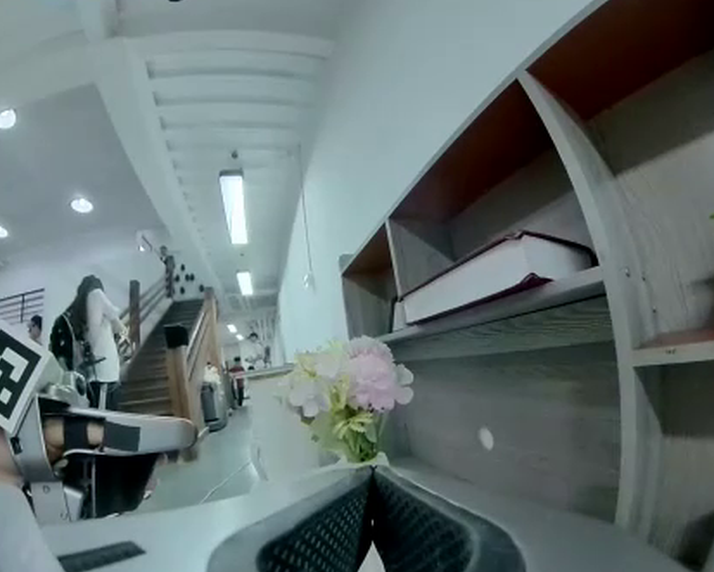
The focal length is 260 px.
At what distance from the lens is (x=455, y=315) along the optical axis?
0.30m

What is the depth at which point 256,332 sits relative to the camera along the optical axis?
396.1 centimetres

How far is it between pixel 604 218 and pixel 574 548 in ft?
1.31

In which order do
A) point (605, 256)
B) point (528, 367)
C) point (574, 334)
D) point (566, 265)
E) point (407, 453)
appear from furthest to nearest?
point (407, 453), point (528, 367), point (574, 334), point (566, 265), point (605, 256)

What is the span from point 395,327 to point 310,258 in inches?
53.70

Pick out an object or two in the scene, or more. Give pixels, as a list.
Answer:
- flowers [348,387]

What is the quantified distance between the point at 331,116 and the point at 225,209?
5.200ft

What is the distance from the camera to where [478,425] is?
415mm

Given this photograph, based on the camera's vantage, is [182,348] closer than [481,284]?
No

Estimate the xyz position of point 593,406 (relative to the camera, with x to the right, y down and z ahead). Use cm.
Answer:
(29.7, 13.6, 22.7)

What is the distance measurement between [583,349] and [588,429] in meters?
0.11

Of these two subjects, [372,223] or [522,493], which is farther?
[372,223]

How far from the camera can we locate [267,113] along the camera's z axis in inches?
68.85

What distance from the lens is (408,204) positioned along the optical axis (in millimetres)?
443

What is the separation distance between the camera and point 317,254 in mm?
1717

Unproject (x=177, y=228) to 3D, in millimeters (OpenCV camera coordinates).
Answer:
(-2040, -724, 2763)

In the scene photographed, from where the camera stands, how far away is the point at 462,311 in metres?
0.29

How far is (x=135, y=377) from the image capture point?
2.75m
